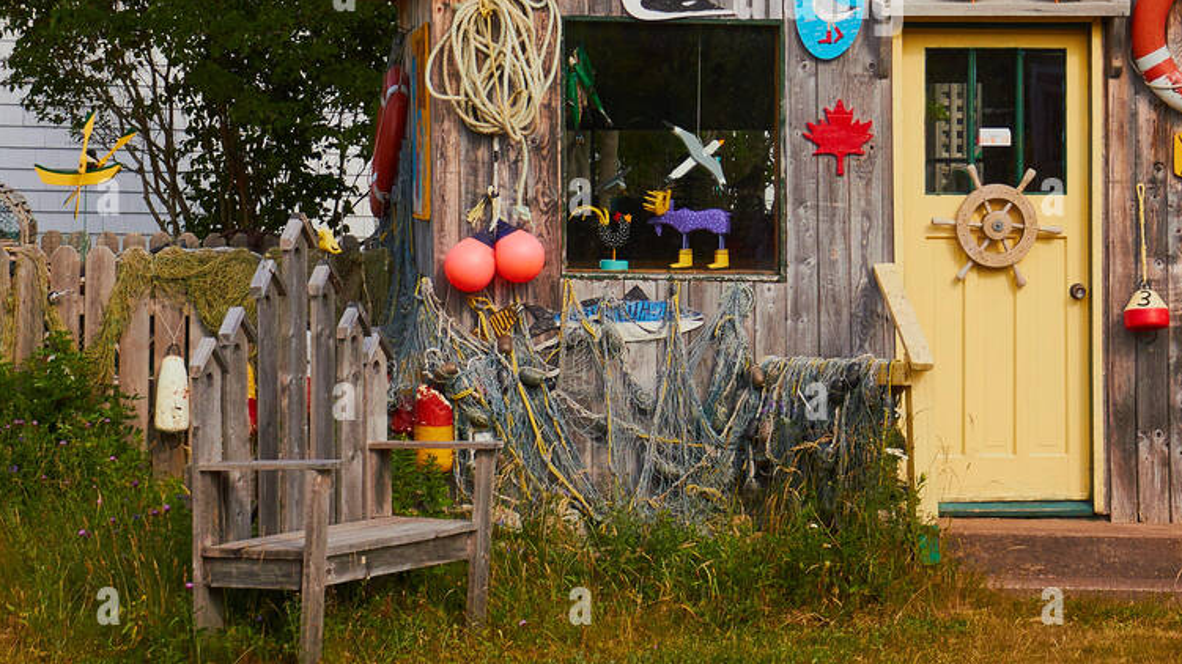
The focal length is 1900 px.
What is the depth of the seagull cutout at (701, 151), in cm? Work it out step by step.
Endpoints: (678, 125), (678, 180)
Actual size ≈ 27.9 cm
Apparent size = 180 − 125 = 55 px
Distance = focal length × actual size ÷ apparent size = 1900 × 27.9 ÷ 55 = 963.8 cm
